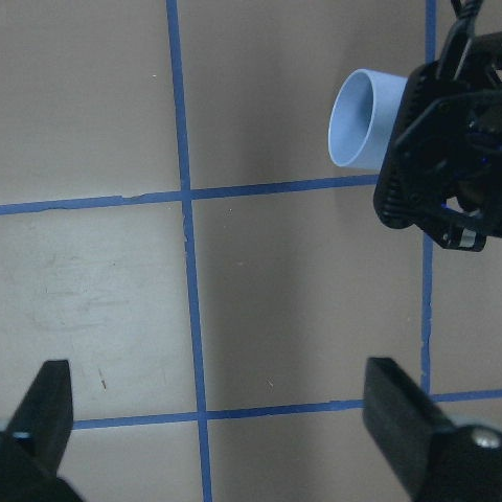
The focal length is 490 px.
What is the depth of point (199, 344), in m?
0.512
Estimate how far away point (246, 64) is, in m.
0.462
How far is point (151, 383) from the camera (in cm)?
51.9
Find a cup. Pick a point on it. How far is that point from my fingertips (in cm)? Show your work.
Where the fingertips would meet: at (217, 368), depth ≈ 15.9 cm
Cup: at (377, 112), depth ≈ 36.7 cm
Ahead = object depth - fingertip depth = 36.7 - 15.9 = 20.8 cm
Right of the fingertips ≈ 13.5 cm
Down from the fingertips ≈ -14.2 cm
Straight-line distance = √(ahead² + right² + down²) = √(20.8² + 13.5² + (-14.2)²) = 28.6 cm
